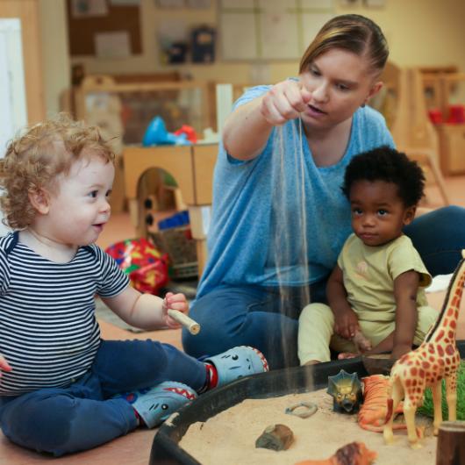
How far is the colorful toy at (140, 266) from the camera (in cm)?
233.6
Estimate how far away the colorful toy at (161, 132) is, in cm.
246.1
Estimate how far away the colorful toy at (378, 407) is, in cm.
115.4
